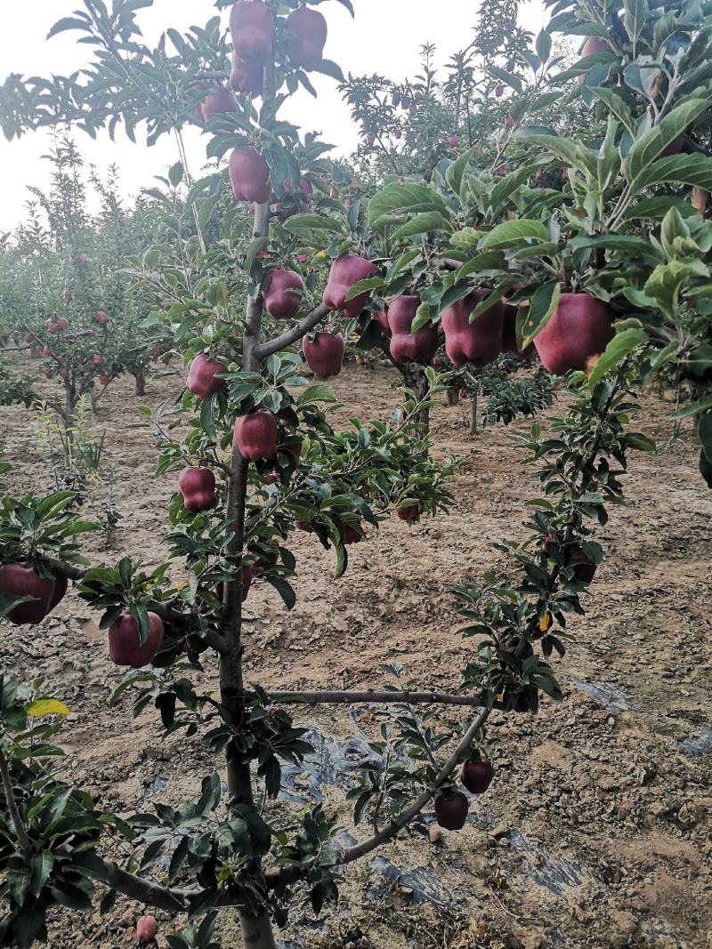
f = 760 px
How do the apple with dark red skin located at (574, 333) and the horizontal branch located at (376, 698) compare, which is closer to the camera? It's the apple with dark red skin.
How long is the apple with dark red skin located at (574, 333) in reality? It's 9 cm long.
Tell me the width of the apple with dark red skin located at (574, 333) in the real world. 6 cm wide.
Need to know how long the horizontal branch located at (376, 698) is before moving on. Around 41 cm long.
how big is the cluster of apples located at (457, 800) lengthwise I'd say 17 cm.
